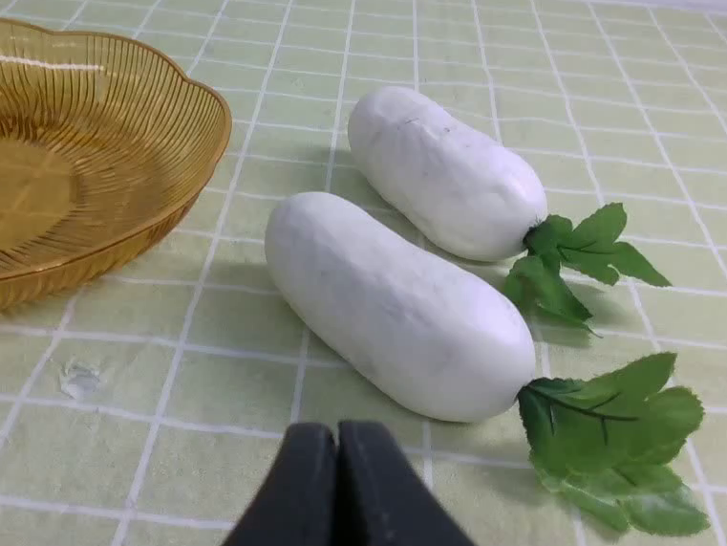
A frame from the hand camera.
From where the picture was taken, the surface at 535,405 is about 29.7 cm away.
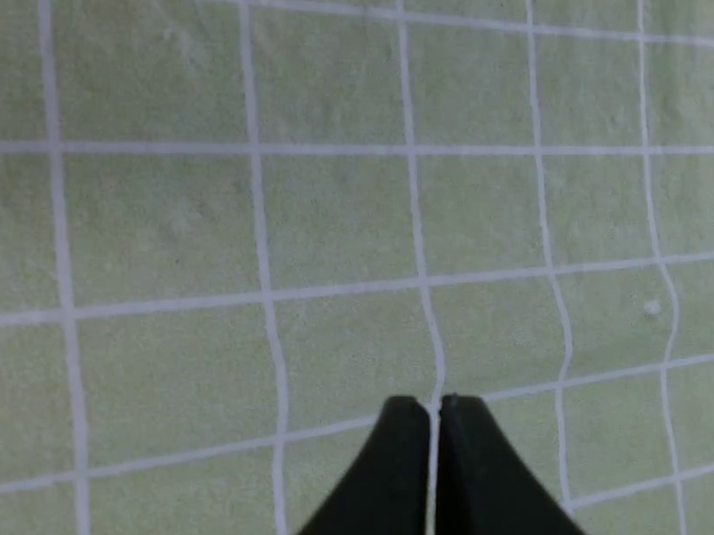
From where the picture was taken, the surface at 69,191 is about 19.1 cm away.
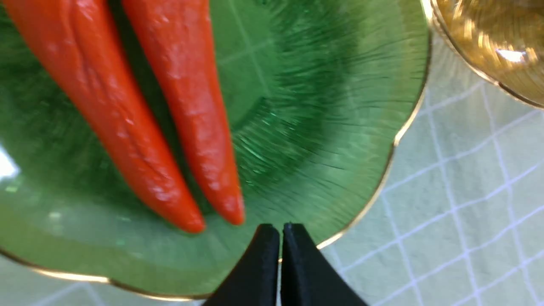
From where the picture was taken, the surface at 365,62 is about 22.1 cm away.
